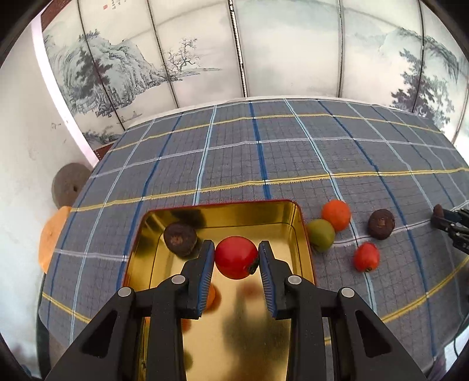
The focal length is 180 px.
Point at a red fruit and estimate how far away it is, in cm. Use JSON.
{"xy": [235, 254], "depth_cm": 10.6}
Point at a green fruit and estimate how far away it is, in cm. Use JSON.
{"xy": [321, 233], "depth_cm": 16.7}
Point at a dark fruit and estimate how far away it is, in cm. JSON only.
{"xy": [381, 222], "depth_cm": 16.7}
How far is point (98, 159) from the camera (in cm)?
135.0
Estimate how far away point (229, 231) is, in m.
0.219
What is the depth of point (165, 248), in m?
0.214
